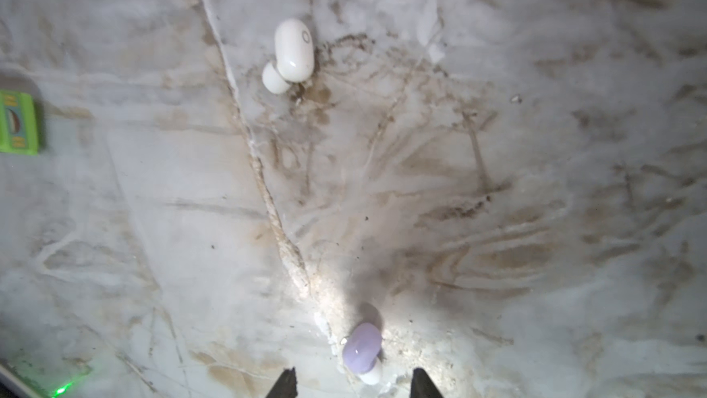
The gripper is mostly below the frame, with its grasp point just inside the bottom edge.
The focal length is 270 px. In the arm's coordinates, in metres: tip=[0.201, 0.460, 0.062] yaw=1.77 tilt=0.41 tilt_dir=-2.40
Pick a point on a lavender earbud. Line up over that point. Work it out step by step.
Lavender earbud: at (362, 352)
Spot straight below the gripper: (367, 335)
Gap right in the image ≈ -0.001 m
Gap up in the image ≈ -0.006 m
Image right, in the arm's axes = (cos(yaw), sin(yaw)) = (cos(1.77), sin(1.77)) = (-0.198, 0.980)
Image up, in the arm's axes = (-sin(yaw), cos(yaw)) = (-0.980, -0.198)
Move = gap right × image right + gap up × image up = -0.001 × (-0.198, 0.980) + (-0.006) × (-0.980, -0.198) = (0.006, 0.000) m
Target = tip + move = (0.201, 0.460) + (0.006, 0.000) = (0.207, 0.460) m
Length of the move = √(0.006² + 0.000²) = 0.006 m
Lined up to begin with (within 0.02 m)? 0.006 < 0.02, so yes
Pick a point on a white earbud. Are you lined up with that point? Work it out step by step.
White earbud: at (293, 49)
Spot straight below the gripper: (367, 335)
Gap right in the image ≈ -0.029 m
Gap up in the image ≈ 0.116 m
Image right, in the arm's axes = (cos(yaw), sin(yaw)) = (cos(1.77), sin(1.77)) = (-0.198, 0.980)
Image up, in the arm's axes = (-sin(yaw), cos(yaw)) = (-0.980, -0.198)
Move = gap right × image right + gap up × image up = -0.029 × (-0.198, 0.980) + 0.116 × (-0.980, -0.198) = (-0.108, -0.051) m
Target = tip + move = (0.201, 0.460) + (-0.108, -0.051) = (0.093, 0.409) m
Length of the move = √((-0.108)² + (-0.051)²) = 0.119 m
Lined up (within 0.02 m)? 0.119 ≥ 0.02, so no
